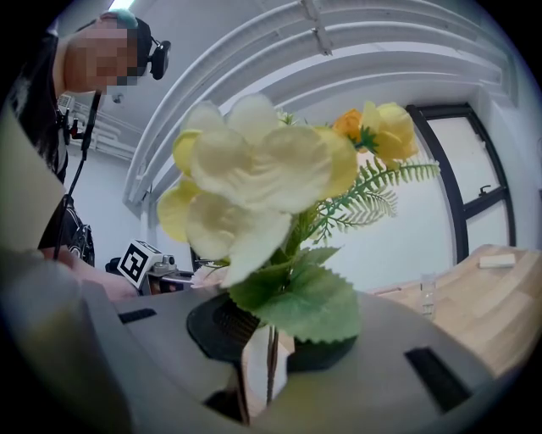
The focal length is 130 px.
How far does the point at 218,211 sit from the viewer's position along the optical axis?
66mm

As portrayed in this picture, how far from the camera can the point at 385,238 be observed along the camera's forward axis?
2.185ft

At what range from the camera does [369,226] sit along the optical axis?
0.726 meters

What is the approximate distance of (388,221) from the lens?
0.670m

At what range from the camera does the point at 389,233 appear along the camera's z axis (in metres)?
0.659

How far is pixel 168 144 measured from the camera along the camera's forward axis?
0.877 m

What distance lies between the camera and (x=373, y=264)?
0.683 metres

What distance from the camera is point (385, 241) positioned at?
0.664m

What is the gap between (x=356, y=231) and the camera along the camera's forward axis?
765mm
